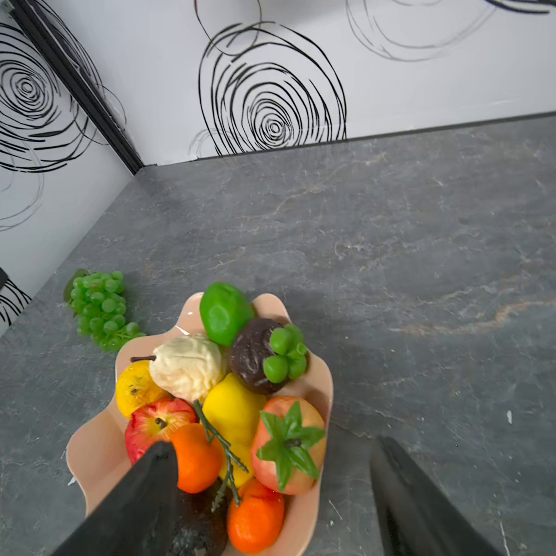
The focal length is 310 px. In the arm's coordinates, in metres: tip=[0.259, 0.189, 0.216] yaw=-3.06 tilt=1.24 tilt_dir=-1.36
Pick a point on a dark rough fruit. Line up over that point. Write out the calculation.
Dark rough fruit: at (249, 352)
Where the gripper would land: (366, 530)
Offset right in the picture ≈ -0.059 m
Offset up in the picture ≈ 0.104 m
Picture right, in the arm's axes = (cos(yaw), sin(yaw)) = (cos(-3.06), sin(-3.06)) = (-0.997, -0.082)
Picture up, in the arm's axes = (-sin(yaw), cos(yaw)) = (0.082, -0.997)
Move = offset right · picture right + offset up · picture up = -0.059 · (-0.997, -0.082) + 0.104 · (0.082, -0.997) = (0.067, -0.099) m
Goal = tip + move = (0.259, 0.189) + (0.067, -0.099) = (0.326, 0.090) m
Distance to move = √(0.067² + (-0.099)²) = 0.120 m
Lined up before moving (within 0.02 m)? 0.120 ≥ 0.02, so no
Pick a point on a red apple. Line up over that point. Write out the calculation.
Red apple: at (159, 418)
Where the gripper would land: (366, 530)
Offset right in the picture ≈ -0.146 m
Offset up in the picture ≈ 0.070 m
Picture right, in the arm's axes = (cos(yaw), sin(yaw)) = (cos(-3.06), sin(-3.06)) = (-0.997, -0.082)
Picture up, in the arm's axes = (-sin(yaw), cos(yaw)) = (0.082, -0.997)
Move = offset right · picture right + offset up · picture up = -0.146 · (-0.997, -0.082) + 0.070 · (0.082, -0.997) = (0.151, -0.058) m
Goal = tip + move = (0.259, 0.189) + (0.151, -0.058) = (0.410, 0.131) m
Distance to move = √(0.151² + (-0.058)²) = 0.162 m
Lined up before moving (within 0.02 m)? 0.162 ≥ 0.02, so no
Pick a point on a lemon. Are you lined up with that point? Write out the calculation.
Lemon: at (138, 392)
Where the gripper would land: (366, 530)
Offset right in the picture ≈ -0.174 m
Offset up in the picture ≈ 0.095 m
Picture right, in the arm's axes = (cos(yaw), sin(yaw)) = (cos(-3.06), sin(-3.06)) = (-0.997, -0.082)
Picture up, in the arm's axes = (-sin(yaw), cos(yaw)) = (0.082, -0.997)
Move = offset right · picture right + offset up · picture up = -0.174 · (-0.997, -0.082) + 0.095 · (0.082, -0.997) = (0.181, -0.080) m
Goal = tip + move = (0.259, 0.189) + (0.181, -0.080) = (0.440, 0.109) m
Distance to move = √(0.181² + (-0.080)²) = 0.198 m
Lined up (within 0.02 m)? 0.198 ≥ 0.02, so no
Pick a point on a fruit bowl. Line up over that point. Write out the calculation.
Fruit bowl: at (97, 460)
Where the gripper would land: (366, 530)
Offset right in the picture ≈ -0.229 m
Offset up in the picture ≈ 0.055 m
Picture right, in the arm's axes = (cos(yaw), sin(yaw)) = (cos(-3.06), sin(-3.06)) = (-0.997, -0.082)
Picture up, in the arm's axes = (-sin(yaw), cos(yaw)) = (0.082, -0.997)
Move = offset right · picture right + offset up · picture up = -0.229 · (-0.997, -0.082) + 0.055 · (0.082, -0.997) = (0.233, -0.036) m
Goal = tip + move = (0.259, 0.189) + (0.233, -0.036) = (0.492, 0.153) m
Distance to move = √(0.233² + (-0.036)²) = 0.236 m
Lined up before moving (within 0.02 m)? 0.236 ≥ 0.02, so no
